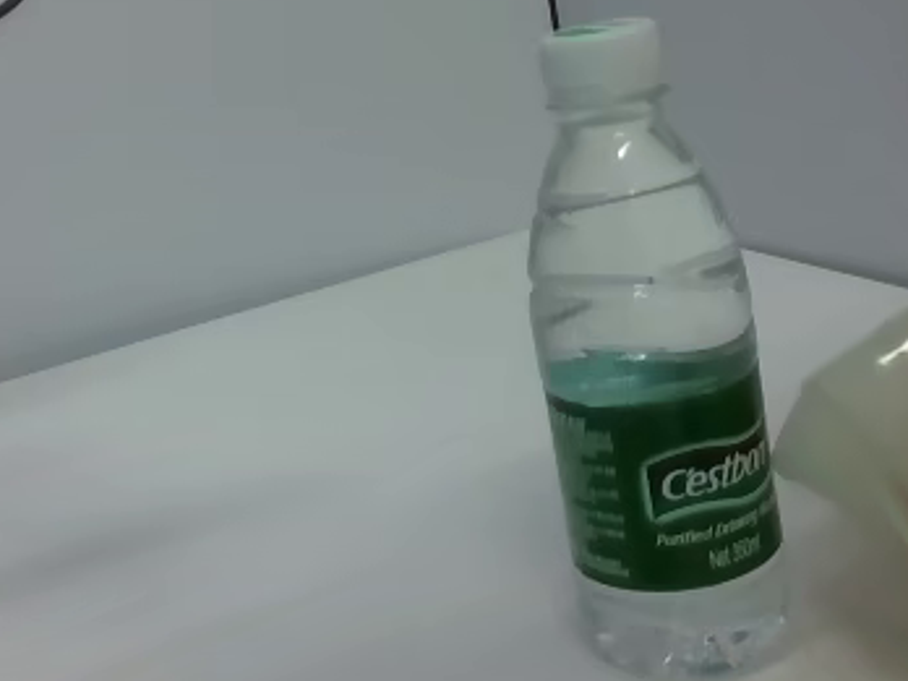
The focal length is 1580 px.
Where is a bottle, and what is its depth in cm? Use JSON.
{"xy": [640, 311], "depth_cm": 40.8}
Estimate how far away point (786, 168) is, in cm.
79.1
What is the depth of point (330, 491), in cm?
61.1
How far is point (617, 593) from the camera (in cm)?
42.8
